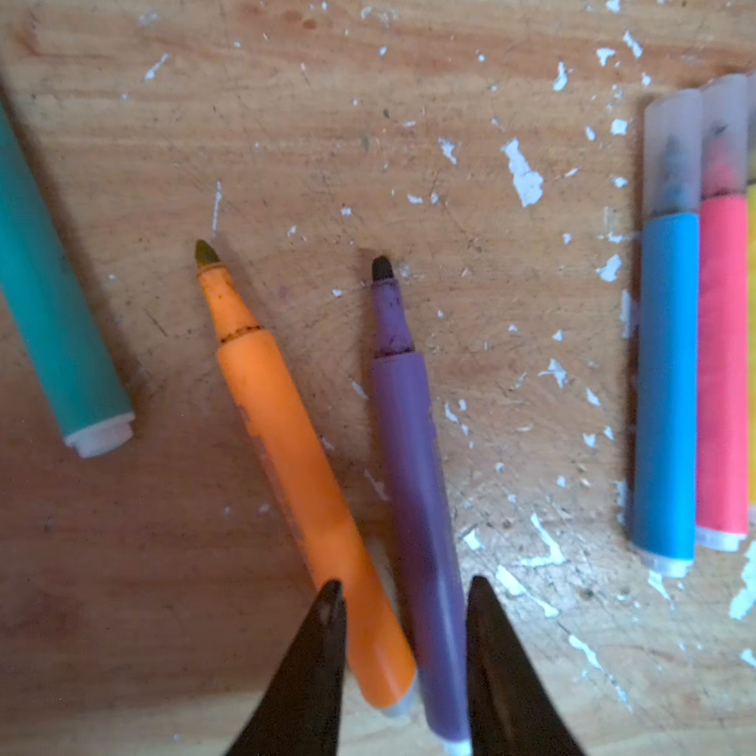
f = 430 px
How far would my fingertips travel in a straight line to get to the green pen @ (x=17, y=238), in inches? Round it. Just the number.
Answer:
5
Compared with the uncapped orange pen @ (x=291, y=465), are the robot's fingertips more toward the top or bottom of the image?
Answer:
bottom
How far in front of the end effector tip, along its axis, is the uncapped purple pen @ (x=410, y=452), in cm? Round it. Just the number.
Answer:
3
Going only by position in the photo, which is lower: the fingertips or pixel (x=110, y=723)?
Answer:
pixel (x=110, y=723)
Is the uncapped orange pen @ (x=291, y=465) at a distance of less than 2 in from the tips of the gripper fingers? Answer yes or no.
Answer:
yes
